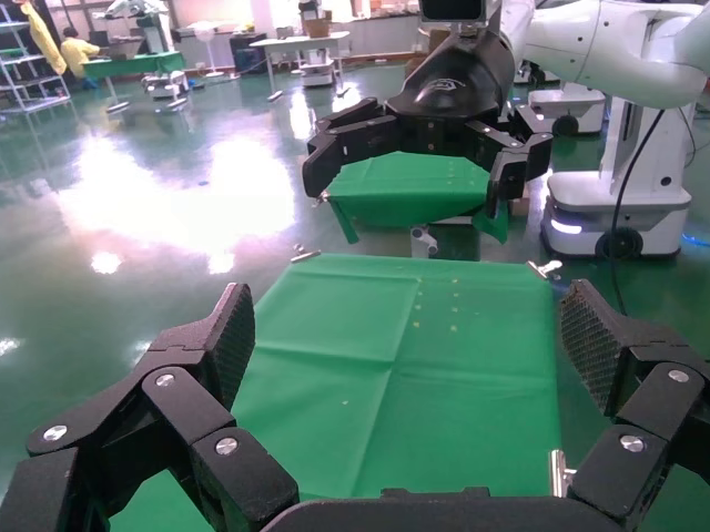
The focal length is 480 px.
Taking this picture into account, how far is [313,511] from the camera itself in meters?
0.071

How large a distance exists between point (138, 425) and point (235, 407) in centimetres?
66.2

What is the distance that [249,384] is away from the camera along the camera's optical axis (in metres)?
0.764

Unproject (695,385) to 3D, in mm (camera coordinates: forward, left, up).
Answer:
(97, -71, -25)

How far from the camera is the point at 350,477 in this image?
2.046 feet

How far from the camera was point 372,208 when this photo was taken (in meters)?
1.431

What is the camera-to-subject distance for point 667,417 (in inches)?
3.49

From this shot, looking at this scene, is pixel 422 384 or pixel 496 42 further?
pixel 422 384

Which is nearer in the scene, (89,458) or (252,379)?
(89,458)

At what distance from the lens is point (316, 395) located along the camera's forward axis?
2.440 ft

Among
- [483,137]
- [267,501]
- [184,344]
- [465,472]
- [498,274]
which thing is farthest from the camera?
[498,274]

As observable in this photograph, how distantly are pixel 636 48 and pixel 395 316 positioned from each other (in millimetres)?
574

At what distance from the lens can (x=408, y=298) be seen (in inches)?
37.58

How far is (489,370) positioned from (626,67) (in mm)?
484

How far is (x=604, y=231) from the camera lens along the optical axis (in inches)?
70.70

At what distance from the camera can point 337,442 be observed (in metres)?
0.668

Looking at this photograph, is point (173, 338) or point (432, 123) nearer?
point (173, 338)

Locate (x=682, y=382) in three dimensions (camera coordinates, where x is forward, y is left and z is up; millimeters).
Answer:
(98, -69, -25)

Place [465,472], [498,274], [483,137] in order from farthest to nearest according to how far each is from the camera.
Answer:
1. [498,274]
2. [465,472]
3. [483,137]

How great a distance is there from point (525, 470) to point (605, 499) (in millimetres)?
630

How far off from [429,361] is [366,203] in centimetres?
71.8

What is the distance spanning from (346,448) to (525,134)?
0.518m

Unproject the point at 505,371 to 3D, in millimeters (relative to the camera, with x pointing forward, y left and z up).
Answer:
(775, -246, -173)
